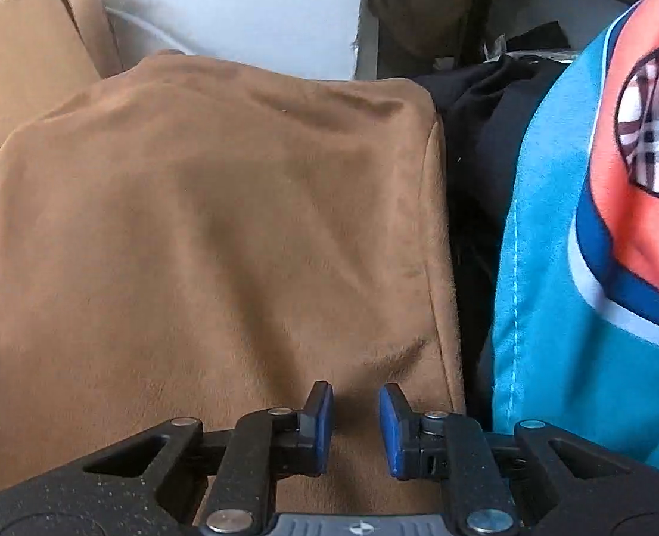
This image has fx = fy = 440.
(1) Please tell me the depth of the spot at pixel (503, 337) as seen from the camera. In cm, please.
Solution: 16.3 centimeters
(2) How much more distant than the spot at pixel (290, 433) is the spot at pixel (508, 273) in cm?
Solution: 6.6 centimeters
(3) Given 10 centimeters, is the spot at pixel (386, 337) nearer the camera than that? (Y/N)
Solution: N
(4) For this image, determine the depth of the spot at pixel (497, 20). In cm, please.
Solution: 41.4 centimeters
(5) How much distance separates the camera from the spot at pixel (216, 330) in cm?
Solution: 17.8 centimeters
